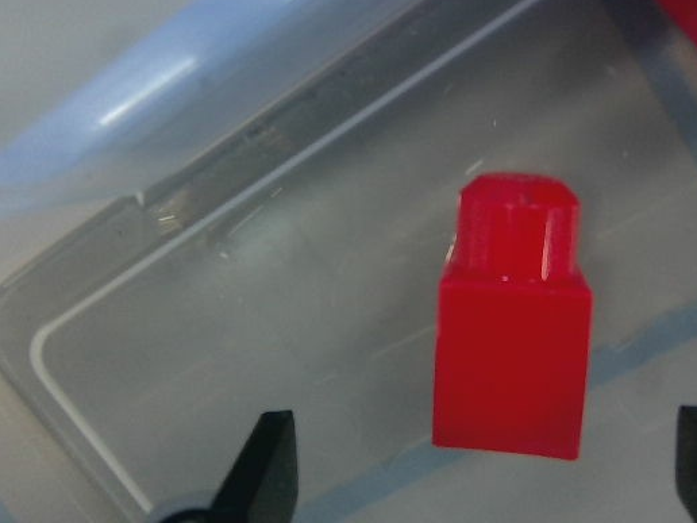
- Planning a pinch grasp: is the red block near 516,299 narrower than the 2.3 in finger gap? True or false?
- true
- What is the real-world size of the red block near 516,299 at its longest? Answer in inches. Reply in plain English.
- The physical length of the red block near 516,299 comes to roughly 2.3 in.
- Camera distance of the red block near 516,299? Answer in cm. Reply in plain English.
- The camera sees the red block near 516,299 at a depth of 12.6 cm.
